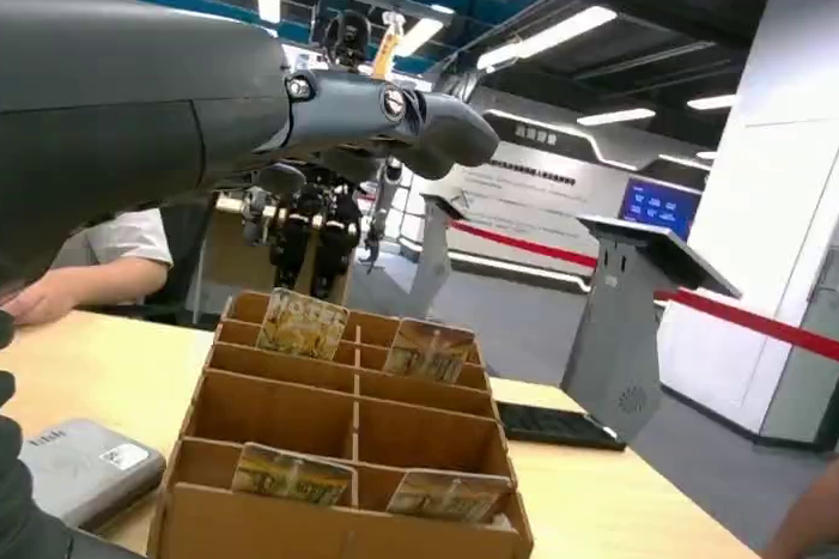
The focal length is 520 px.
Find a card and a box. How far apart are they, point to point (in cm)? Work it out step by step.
Card: at (305, 322), depth ≈ 34.5 cm
Box: at (333, 409), depth ≈ 32.6 cm
Gap across the image ≈ 5.7 cm
Depth gap = 34.5 - 32.6 = 1.9 cm
Distance = √(gap across the image² + depth gap²) = √(5.7² + 1.9²) = 6.0 cm
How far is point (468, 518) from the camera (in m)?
0.279
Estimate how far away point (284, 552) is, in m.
0.266
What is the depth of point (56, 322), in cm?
63.9
